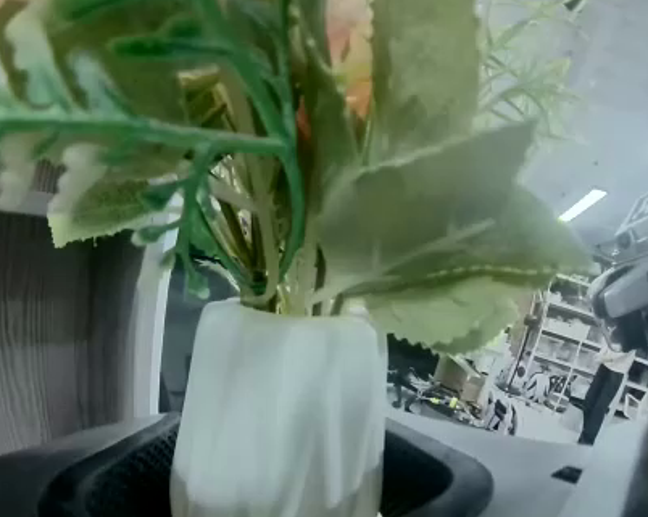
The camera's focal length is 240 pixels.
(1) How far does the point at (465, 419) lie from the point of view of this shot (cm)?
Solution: 125.5 centimeters
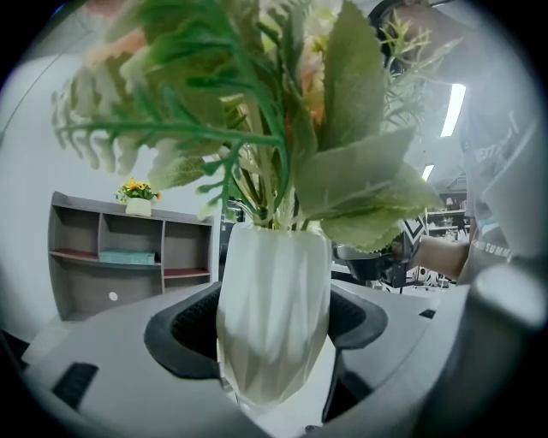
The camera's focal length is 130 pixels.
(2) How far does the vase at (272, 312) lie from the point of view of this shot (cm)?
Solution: 6.9 centimeters
